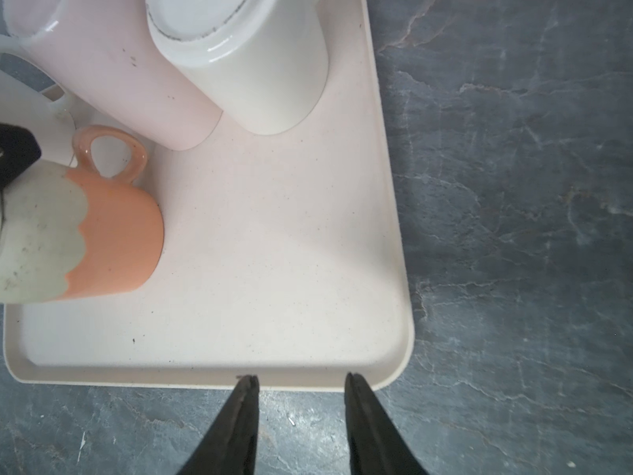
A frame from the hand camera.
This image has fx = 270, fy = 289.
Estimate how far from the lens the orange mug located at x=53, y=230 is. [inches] 5.8 in
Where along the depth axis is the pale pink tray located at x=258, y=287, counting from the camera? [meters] 0.190 m
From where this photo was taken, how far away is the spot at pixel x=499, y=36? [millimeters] 163 mm
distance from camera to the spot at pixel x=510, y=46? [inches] 6.4 in
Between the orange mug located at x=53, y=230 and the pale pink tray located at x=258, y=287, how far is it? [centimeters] 12.7 cm
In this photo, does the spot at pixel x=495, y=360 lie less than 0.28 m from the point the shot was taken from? yes
